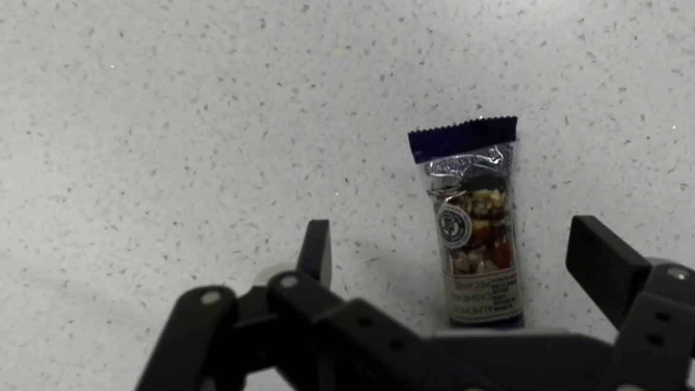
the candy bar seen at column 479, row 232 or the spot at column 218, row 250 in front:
The candy bar seen at column 479, row 232
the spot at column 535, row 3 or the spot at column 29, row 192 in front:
The spot at column 535, row 3
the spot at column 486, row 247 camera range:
19.4 centimetres
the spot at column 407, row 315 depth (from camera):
22.5 centimetres
